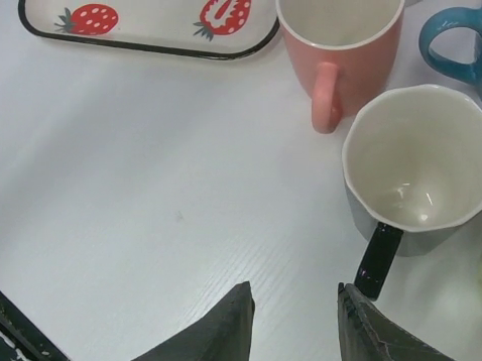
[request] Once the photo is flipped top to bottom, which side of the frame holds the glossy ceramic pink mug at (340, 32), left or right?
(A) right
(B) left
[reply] (A)
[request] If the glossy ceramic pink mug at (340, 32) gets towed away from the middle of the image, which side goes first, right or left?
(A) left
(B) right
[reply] (B)
